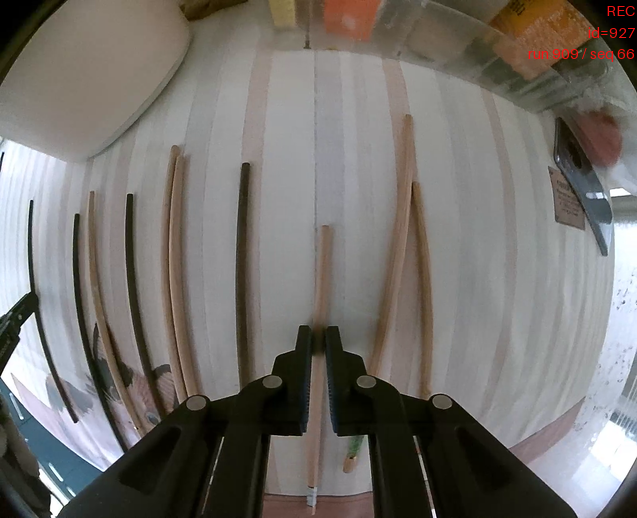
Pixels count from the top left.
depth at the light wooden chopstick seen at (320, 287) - 4.9 inches
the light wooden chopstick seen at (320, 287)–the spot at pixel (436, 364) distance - 3.1 inches
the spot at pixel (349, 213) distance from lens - 4.9 inches
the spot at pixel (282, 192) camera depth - 4.9 inches
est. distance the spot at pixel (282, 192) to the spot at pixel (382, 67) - 4.3 inches
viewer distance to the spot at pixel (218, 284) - 5.2 inches
